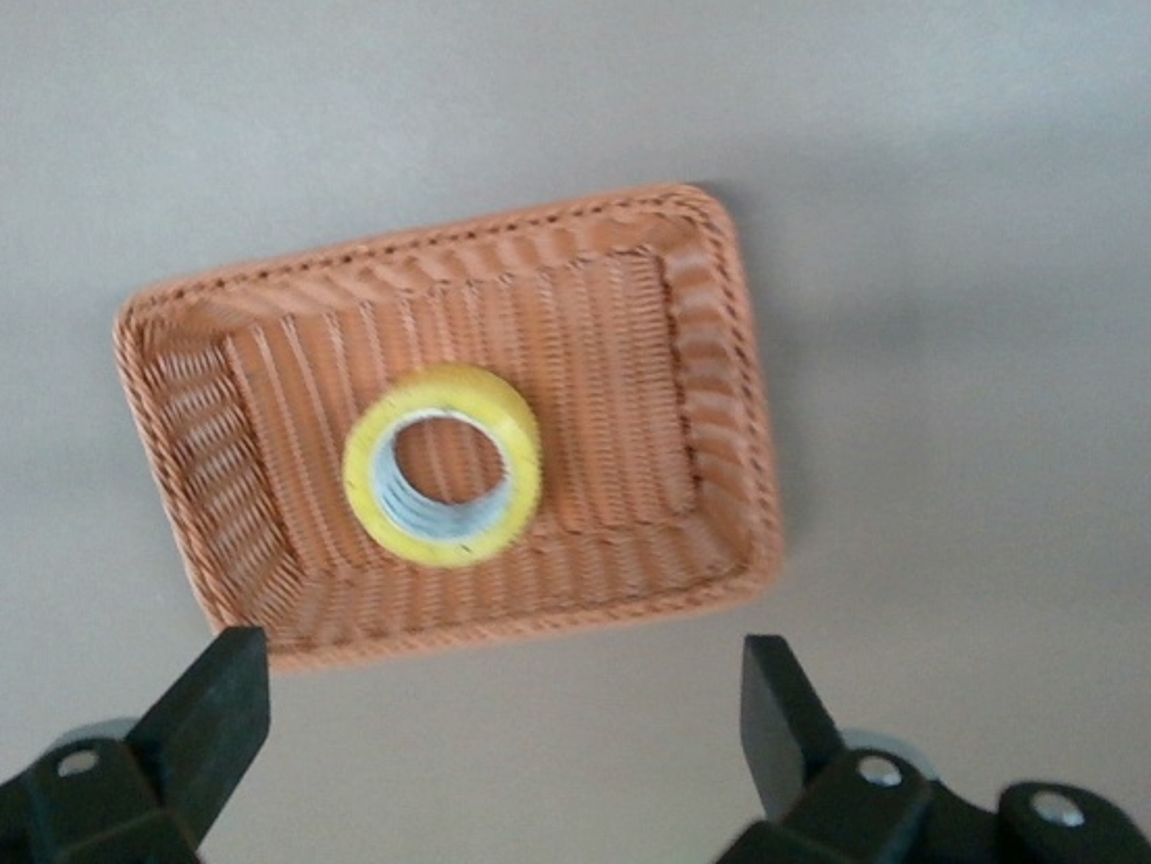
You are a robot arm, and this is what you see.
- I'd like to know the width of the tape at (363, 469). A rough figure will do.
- Around 5 in.
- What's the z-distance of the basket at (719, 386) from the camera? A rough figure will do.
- Around 18 in.
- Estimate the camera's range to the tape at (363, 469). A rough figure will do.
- Around 18 in.
